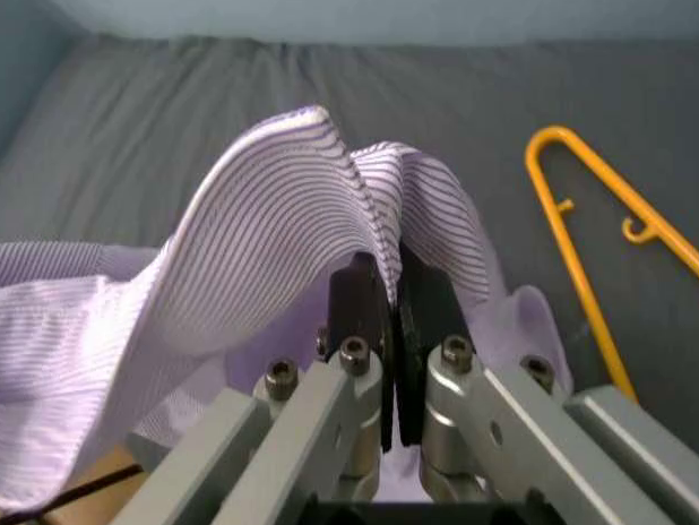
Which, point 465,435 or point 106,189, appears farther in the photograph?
point 106,189

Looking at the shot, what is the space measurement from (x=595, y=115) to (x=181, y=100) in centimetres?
66.6

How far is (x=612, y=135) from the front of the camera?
38.5cm

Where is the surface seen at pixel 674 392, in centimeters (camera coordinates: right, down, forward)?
(25.3, 7.6, 28.8)

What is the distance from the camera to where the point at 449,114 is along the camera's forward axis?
1.586 feet

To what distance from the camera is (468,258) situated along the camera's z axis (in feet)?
0.468

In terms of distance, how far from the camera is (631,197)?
1.099 ft

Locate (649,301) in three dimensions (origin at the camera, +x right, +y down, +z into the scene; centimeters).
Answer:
(25.4, 2.5, 31.2)

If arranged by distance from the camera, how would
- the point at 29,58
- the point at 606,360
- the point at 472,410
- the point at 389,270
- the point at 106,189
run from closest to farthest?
the point at 472,410
the point at 389,270
the point at 606,360
the point at 106,189
the point at 29,58

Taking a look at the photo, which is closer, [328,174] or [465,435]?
[465,435]

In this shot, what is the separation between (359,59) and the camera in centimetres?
59.5

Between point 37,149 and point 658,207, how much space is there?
1.182 m

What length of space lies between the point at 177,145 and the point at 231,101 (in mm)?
112

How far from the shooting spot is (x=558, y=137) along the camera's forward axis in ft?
1.258

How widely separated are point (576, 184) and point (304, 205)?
13.49 inches

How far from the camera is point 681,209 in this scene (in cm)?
33.1

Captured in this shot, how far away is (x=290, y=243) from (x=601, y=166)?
1.136 feet

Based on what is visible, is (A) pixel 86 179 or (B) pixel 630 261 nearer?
(B) pixel 630 261

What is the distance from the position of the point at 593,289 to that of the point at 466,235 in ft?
0.848

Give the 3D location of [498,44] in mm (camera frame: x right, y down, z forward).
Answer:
(205, -225, 512)

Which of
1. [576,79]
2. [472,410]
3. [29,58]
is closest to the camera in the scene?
[472,410]

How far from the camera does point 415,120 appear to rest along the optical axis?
497 millimetres

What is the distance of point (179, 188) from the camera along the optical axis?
609mm
